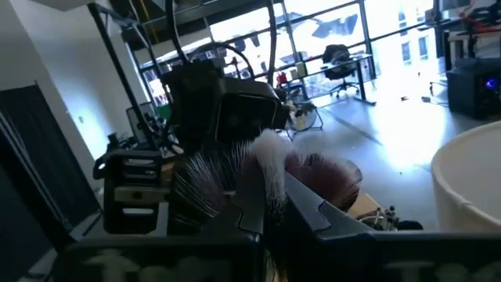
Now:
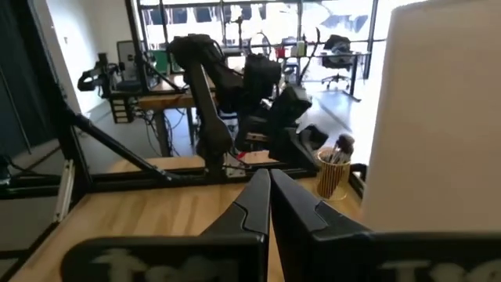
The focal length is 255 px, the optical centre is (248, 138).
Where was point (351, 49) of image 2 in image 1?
[350, 56]
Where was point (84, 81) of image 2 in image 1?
[99, 167]
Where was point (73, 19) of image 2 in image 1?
[84, 98]
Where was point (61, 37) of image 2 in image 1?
[76, 118]
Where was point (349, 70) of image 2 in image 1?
[354, 74]
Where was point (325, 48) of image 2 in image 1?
[324, 62]
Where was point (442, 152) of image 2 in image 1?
out of view
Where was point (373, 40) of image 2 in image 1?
[371, 39]
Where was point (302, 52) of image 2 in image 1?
[303, 72]
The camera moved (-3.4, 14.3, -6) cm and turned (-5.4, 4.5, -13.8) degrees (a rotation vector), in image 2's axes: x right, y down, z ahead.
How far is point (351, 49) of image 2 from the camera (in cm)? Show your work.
In image 1: (350, 56)
Lens distortion: small
Without the rotation = (350, 56) rotated by (5.4, -4.5, 13.8) degrees = (350, 57)
Shift in y = 57 - 49 = 8 px, too small to triangulate
Depth by eye: about 462.4 cm
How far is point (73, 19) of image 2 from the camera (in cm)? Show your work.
In image 1: (84, 98)
Lens distortion: small
Without the rotation = (84, 98) rotated by (5.4, -4.5, 13.8) degrees = (68, 26)
Shift in y = 26 - 19 = 7 px, too small to triangulate
Depth by eye: about 345.3 cm
